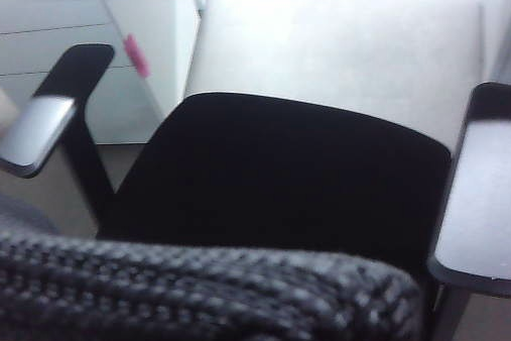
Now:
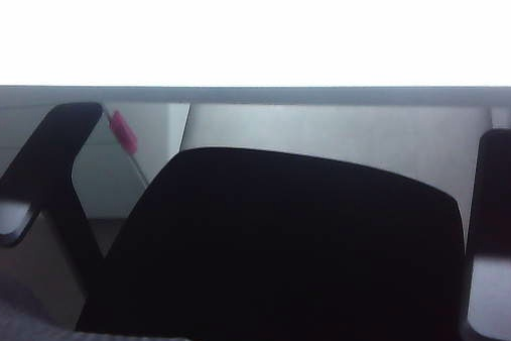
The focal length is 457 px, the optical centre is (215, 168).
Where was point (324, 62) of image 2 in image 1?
out of view
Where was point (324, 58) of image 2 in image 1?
out of view
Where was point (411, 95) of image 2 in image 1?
out of view
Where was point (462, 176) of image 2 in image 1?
[455, 96]
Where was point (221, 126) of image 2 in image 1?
[226, 57]
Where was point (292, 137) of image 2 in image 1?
[296, 65]
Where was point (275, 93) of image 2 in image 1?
out of view
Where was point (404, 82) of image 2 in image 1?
out of view
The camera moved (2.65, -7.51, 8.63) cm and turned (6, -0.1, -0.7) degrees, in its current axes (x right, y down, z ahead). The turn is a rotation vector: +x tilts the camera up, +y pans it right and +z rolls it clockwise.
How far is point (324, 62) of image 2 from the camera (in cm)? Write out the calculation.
In image 1: out of view, so can't triangulate
Depth by eye ~ 42.4 cm
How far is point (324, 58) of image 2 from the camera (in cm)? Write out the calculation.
In image 1: out of view, so can't triangulate
Depth by eye ~ 42.8 cm
